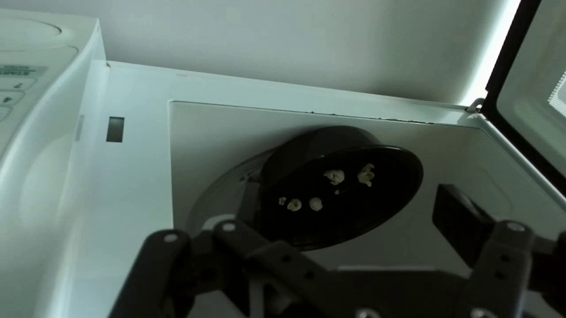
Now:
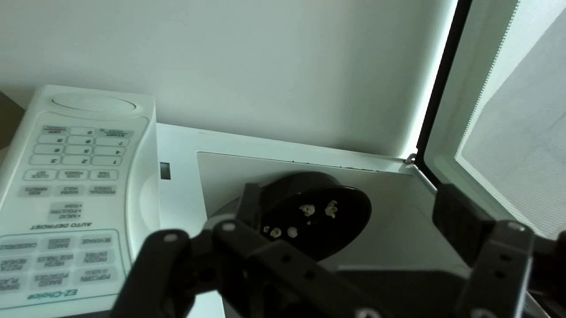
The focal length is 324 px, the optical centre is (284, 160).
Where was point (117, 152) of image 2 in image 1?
[7, 99]
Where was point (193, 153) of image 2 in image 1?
[164, 102]
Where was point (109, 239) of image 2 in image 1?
out of view
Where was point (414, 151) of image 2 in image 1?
[483, 94]
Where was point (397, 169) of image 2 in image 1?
[456, 121]
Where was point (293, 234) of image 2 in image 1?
[317, 206]
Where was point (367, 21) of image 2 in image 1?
out of view
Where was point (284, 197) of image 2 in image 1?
[299, 162]
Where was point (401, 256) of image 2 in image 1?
hidden
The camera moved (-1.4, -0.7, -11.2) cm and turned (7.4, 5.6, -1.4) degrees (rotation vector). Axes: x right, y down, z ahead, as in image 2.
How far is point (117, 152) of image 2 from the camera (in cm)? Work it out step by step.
Match in image 1: (7, 99)
Lens distortion: small
Without the rotation = (7, 99) rotated by (-7.4, -5.6, 1.4) degrees = (-46, 130)
Disparity in x = -46 − 117 = -163 px
Pixels from centre = -46 − 284 = -330 px
Depth = (focal length × move right − pixels from centre × move ahead) / disparity = (324 × (-1.4) − (-330) × (-11.2)) / (-163) = (-453.6 − 3696) / (-163) = -4149.6 / (-163) = 25.5 cm
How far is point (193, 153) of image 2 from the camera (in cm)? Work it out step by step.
Match in image 1: (164, 102)
Lens distortion: small
Without the rotation = (164, 102) rotated by (-7.4, -5.6, 1.4) degrees = (130, 140)
Disparity in x = 130 − 193 = -63 px
Pixels from centre = 130 − 284 = -154 px
Depth = (focal length × move right − pixels from centre × move ahead) / disparity = (324 × (-1.4) − (-154) × (-11.2)) / (-63) = (-453.6 − 1724.8) / (-63) = -2178.4 / (-63) = 34.6 cm
